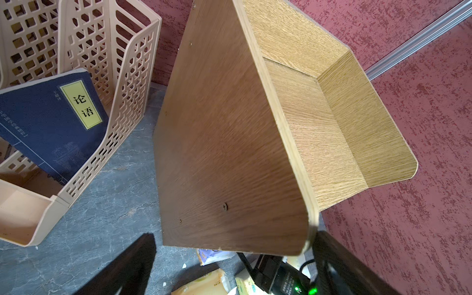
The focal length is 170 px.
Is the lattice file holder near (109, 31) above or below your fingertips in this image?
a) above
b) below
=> a
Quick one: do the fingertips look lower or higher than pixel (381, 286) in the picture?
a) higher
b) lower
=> a
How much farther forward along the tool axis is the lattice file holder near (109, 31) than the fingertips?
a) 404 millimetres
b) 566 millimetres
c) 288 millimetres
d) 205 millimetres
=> c
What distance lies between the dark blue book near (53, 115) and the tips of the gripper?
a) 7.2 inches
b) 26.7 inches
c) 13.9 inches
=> c
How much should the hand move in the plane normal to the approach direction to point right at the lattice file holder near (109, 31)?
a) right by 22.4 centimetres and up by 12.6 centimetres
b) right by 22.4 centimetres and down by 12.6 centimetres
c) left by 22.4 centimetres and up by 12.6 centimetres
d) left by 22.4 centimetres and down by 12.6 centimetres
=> c
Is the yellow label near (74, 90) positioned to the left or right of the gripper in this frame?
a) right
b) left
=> b
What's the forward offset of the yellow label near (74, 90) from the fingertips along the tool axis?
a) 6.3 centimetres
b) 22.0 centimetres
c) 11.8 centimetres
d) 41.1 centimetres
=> b
